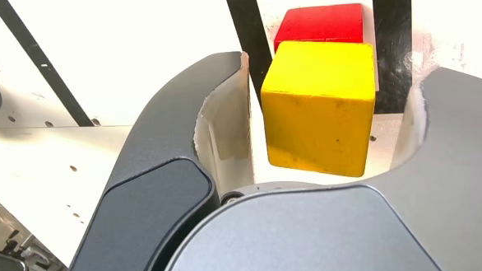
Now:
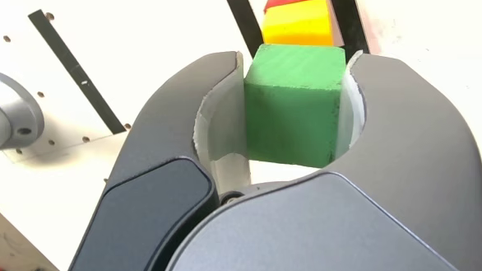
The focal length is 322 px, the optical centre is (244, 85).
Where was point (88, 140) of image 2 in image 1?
[51, 125]
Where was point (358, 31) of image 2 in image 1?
[402, 79]
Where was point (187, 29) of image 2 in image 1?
[172, 29]
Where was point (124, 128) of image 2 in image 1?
[92, 123]
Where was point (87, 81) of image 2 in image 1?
[47, 65]
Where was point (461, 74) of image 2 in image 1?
out of view
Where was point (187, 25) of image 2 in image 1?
[172, 25]
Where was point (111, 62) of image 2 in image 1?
[75, 49]
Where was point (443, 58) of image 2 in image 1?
out of view
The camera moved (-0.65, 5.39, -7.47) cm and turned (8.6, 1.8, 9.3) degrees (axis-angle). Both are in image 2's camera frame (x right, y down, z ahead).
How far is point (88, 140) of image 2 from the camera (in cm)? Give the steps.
Match in image 1: (51, 125)
Lens distortion: small
Corrected for the turn = (51, 125) rotated by (-8.6, -1.8, -9.3) degrees = (43, 210)
Disparity in y = 210 − 140 = 70 px
Pixels from centre = 210 − 85 = 125 px
Depth = (focal length × move down − pixels from centre × move ahead) ÷ disparity = (322 × 5.39 − 125 × (-7.47)) ÷ 70 = (1735.58 − (-933.75)) ÷ 70 = 2669.33 ÷ 70 = 38.1 cm
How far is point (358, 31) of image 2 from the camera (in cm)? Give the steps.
Match in image 1: (402, 79)
Lens distortion: small
Corrected for the turn = (402, 79) rotated by (-8.6, -1.8, -9.3) degrees = (391, 103)
Disparity in y = 103 − 31 = 72 px
Pixels from centre = 103 − 85 = 18 px
Depth = (focal length × move down − pixels from centre × move ahead) ÷ disparity = (322 × 5.39 − 18 × (-7.47)) ÷ 72 = (1735.58 − (-134.46)) ÷ 72 = 1870.04 ÷ 72 = 26.0 cm
